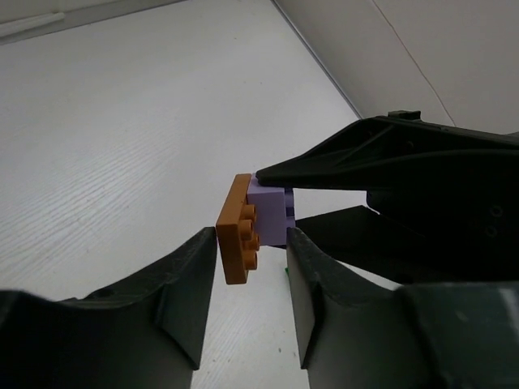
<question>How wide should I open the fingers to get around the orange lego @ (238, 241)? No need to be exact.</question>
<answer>Somewhere near 15 mm.</answer>
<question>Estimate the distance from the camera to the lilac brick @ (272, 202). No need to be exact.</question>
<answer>162 mm, roughly.</answer>
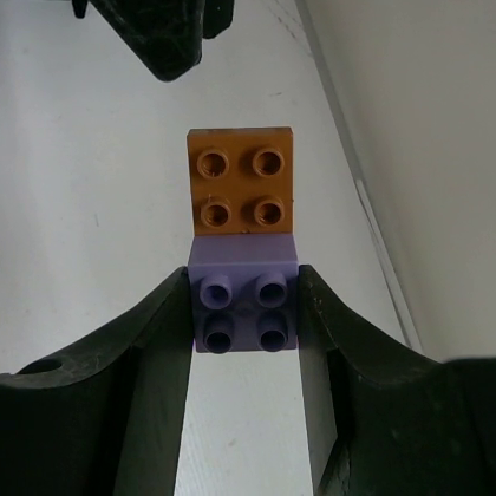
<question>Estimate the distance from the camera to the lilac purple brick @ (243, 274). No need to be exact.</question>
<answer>132 mm, roughly.</answer>
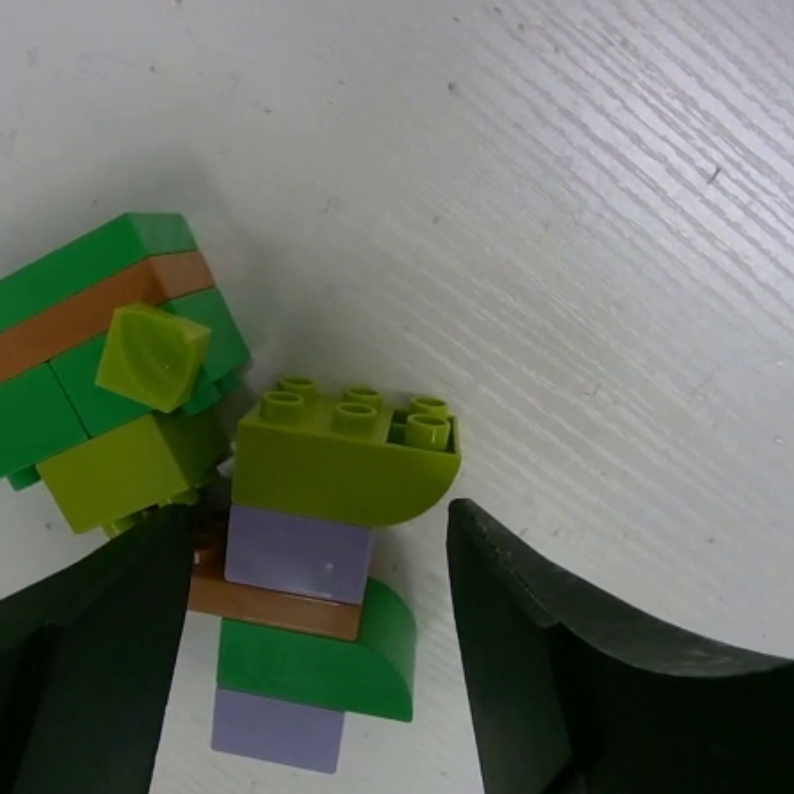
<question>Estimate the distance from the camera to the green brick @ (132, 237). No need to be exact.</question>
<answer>142 mm, roughly.</answer>
